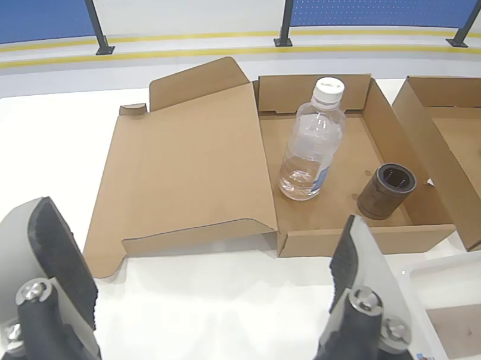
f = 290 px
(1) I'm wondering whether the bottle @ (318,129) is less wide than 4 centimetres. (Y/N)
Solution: N
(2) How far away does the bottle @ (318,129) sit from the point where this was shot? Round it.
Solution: 33 centimetres or so.
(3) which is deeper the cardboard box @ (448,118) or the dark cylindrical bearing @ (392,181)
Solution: The cardboard box sits farther back.
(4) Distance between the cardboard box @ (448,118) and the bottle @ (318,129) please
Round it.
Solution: I get 40 centimetres.
